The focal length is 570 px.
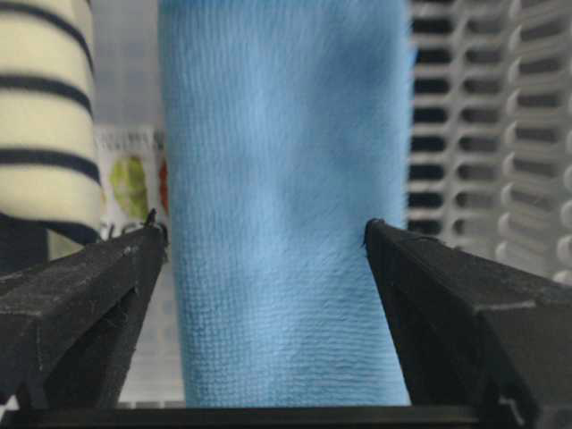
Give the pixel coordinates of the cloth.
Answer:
(281,179)

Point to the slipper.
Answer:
[45, 117]

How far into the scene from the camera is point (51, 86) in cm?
14.2

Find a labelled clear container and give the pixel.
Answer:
(130, 183)

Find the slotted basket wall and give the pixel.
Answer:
[487,134]

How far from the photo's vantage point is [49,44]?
0.463ft
